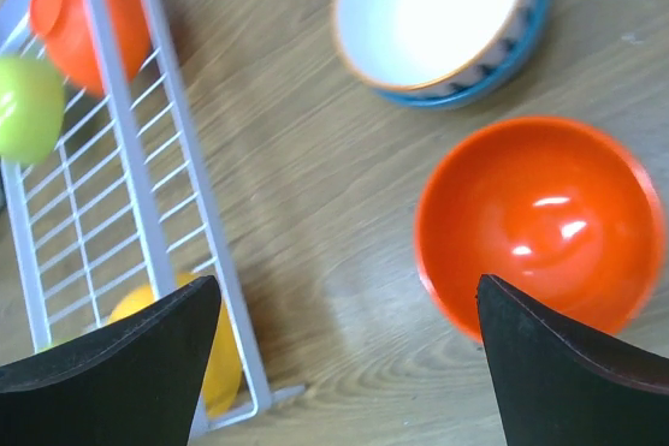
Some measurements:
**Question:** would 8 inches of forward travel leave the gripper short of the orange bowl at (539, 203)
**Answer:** No

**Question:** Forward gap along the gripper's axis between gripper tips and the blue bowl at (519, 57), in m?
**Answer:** Approximately 0.137 metres.

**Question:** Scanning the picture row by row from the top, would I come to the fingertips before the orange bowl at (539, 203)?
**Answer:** No.

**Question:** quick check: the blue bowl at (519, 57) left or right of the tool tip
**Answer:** Pretty sure it's right.

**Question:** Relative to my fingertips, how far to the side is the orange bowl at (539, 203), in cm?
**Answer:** 10.0 centimetres to the right to line up with the orange bowl at (539, 203).

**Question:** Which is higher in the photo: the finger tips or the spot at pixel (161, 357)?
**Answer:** In the photo, the finger tips appear higher than the spot at pixel (161, 357).

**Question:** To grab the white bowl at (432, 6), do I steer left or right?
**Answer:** Right, judging by the image.

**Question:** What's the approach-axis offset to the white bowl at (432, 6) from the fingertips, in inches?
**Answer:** It's 6.5 inches.

